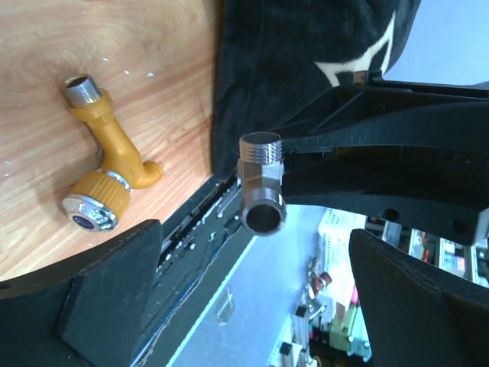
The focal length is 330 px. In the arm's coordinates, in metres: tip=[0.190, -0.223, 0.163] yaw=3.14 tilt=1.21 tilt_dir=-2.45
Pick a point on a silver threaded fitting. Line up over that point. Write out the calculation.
Silver threaded fitting: pixel (82, 92)
Going straight down, the gripper lands at: (254, 227)
Error right in the image ≈ 0.018 m, ignoring height (the point only appears left of the landing spot because of the viewpoint)
Error up in the image ≈ 0.062 m
Image right, in the arm's axes = (cos(yaw), sin(yaw)) = (cos(3.14), sin(3.14)) = (-1.000, 0.002)
Image up, in the arm's axes = (-sin(yaw), cos(yaw)) = (-0.002, -1.000)
Move = error right * image right + error up * image up = 0.018 * (-1.000, 0.002) + 0.062 * (-0.002, -1.000) = (-0.018, -0.062) m
Goal = tip + move = (0.190, -0.223) + (-0.018, -0.062) = (0.172, -0.285) m
Distance to move = sqrt((-0.018)^2 + (-0.062)^2) = 0.065 m
Lined up to begin with (within 0.02 m)? 0.065 >= 0.02, so no
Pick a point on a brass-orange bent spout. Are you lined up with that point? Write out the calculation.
Brass-orange bent spout: pixel (95, 202)
Going straight down, the gripper lands at: (254, 227)
Error right in the image ≈ 0.012 m, ignoring height (the point only appears left of the landing spot because of the viewpoint)
Error up in the image ≈ -0.009 m, ignoring height (the point only appears above the landing spot because of the viewpoint)
Image right, in the arm's axes = (cos(yaw), sin(yaw)) = (cos(3.14), sin(3.14)) = (-1.000, 0.002)
Image up, in the arm's axes = (-sin(yaw), cos(yaw)) = (-0.002, -1.000)
Move = error right * image right + error up * image up = 0.012 * (-1.000, 0.002) + (-0.009) * (-0.002, -1.000) = (-0.012, 0.009) m
Goal = tip + move = (0.190, -0.223) + (-0.012, 0.009) = (0.178, -0.214) m
Distance to move = sqrt((-0.012)^2 + 0.009^2) = 0.015 m
Lined up (within 0.02 m)? 0.015 < 0.02, so yes
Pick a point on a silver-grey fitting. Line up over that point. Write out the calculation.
Silver-grey fitting: pixel (260, 168)
Going straight down, the gripper lands at: (254, 227)
Error right in the image ≈ 0.009 m
Error up in the image ≈ 0.026 m
Image right, in the arm's axes = (cos(yaw), sin(yaw)) = (cos(3.14), sin(3.14)) = (-1.000, 0.002)
Image up, in the arm's axes = (-sin(yaw), cos(yaw)) = (-0.002, -1.000)
Move = error right * image right + error up * image up = 0.009 * (-1.000, 0.002) + 0.026 * (-0.002, -1.000) = (-0.009, -0.026) m
Goal = tip + move = (0.190, -0.223) + (-0.009, -0.026) = (0.181, -0.249) m
Distance to move = sqrt((-0.009)^2 + (-0.026)^2) = 0.028 m
Lined up to begin with (within 0.02 m)? 0.028 >= 0.02, so no
